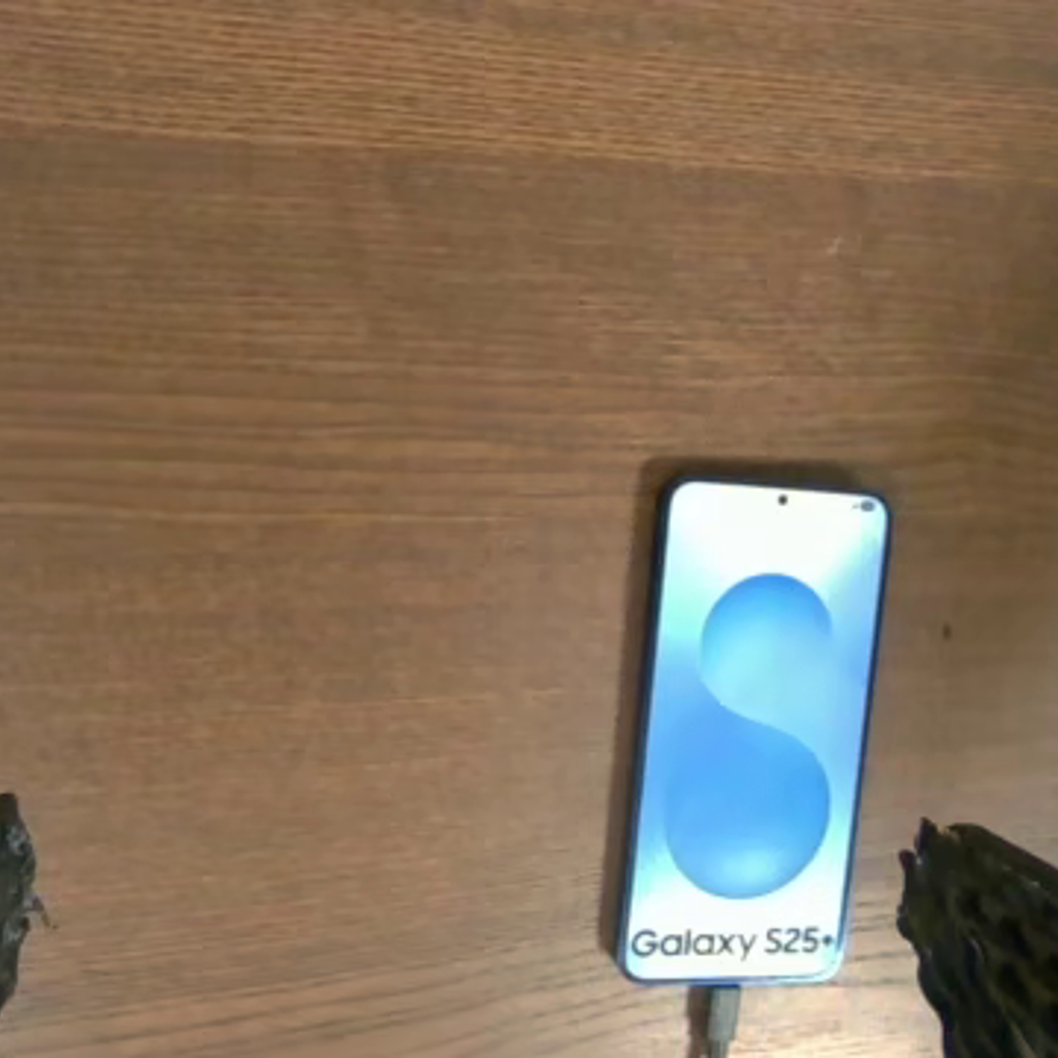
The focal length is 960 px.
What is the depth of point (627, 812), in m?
0.299
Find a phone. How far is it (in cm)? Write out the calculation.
Position in the image: (768, 548)
Edge pixels: (726, 980), (778, 486)
Apparent size = sqrt((778 - 726)^2 + (980 - 486)^2) = 497 px
True size ≈ 15.6 cm
Distance from the camera = focal length * true size / apparent size = 960 * 15.6 / 497 = 30.1 cm
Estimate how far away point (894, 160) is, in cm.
30.1
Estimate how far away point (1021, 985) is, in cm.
8.0
